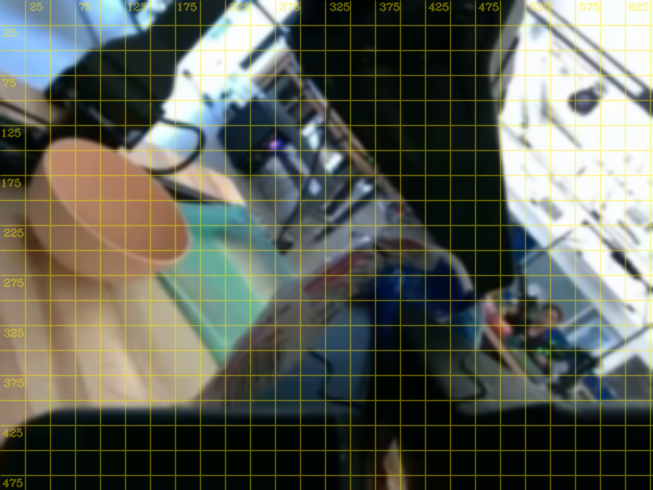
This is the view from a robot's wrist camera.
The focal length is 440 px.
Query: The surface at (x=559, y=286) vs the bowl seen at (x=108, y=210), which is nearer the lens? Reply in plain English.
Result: That would be the bowl seen at (x=108, y=210).
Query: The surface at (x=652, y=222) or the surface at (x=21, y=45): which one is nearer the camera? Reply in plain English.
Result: The surface at (x=21, y=45) is nearer the lens.
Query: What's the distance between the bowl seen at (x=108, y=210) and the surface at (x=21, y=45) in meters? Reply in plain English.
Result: About 2.52 m, straight-line.
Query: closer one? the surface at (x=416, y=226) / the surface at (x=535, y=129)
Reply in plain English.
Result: It's the surface at (x=416, y=226).
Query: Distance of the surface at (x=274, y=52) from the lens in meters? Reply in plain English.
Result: Looks like 3.92 m.
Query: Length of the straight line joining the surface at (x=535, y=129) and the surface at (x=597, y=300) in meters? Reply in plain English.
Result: ~1.71 m
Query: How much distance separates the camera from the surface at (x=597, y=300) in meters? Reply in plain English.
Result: That's 3.91 m.
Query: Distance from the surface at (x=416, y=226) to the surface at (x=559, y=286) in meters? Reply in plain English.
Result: Best guess: 4.46 m.
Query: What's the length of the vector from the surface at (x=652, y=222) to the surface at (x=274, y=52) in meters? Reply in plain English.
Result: Just about 3.64 m.
